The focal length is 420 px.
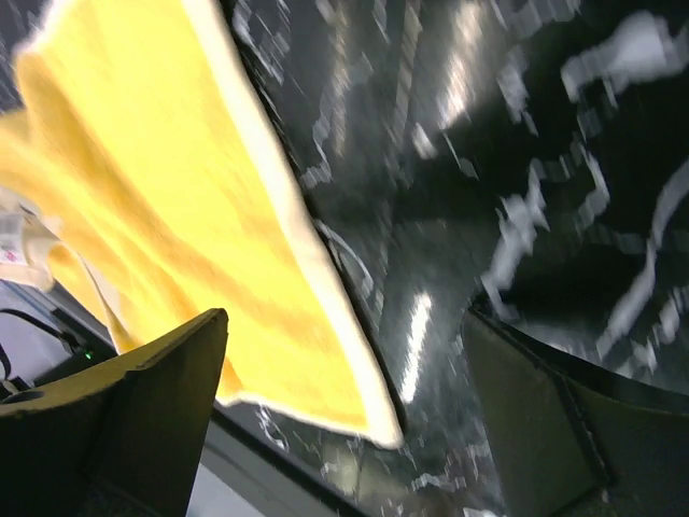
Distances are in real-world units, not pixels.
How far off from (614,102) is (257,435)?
0.324m

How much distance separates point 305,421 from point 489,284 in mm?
179

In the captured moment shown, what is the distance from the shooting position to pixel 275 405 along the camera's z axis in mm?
276

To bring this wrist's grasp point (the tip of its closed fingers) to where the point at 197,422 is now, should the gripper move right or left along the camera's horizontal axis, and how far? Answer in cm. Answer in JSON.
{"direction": "left", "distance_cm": 4.1}

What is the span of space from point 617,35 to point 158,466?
0.139 metres

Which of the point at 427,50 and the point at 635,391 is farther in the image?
the point at 427,50

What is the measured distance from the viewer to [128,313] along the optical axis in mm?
354

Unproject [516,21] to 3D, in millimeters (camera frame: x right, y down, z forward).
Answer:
(40, -57, 99)

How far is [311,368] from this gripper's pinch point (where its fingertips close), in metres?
0.087

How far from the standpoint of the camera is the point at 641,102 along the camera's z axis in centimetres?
9.3

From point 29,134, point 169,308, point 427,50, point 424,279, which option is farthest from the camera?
point 169,308

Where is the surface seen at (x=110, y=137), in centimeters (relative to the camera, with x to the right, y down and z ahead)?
(-13.0, -6.9, 22.8)

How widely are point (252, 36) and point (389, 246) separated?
0.088 metres

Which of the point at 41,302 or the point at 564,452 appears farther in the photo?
the point at 41,302

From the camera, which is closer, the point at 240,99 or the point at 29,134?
the point at 240,99

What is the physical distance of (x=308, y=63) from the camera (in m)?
0.137

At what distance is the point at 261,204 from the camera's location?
0.598 feet

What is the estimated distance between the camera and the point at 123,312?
360 mm

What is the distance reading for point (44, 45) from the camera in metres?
0.219

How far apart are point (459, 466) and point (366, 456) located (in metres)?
0.065

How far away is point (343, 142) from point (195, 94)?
72 mm

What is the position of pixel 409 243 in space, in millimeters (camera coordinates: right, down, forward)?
(22, -7, 151)

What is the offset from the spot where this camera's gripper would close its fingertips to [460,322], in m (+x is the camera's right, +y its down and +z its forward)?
(0.043, 0.003, 0.006)

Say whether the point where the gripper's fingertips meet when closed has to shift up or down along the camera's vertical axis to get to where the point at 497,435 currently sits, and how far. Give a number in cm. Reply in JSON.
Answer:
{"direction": "down", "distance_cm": 2.8}

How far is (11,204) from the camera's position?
1.184 feet

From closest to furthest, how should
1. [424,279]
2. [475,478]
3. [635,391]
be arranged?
[635,391] → [424,279] → [475,478]

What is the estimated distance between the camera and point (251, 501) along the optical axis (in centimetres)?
43.3
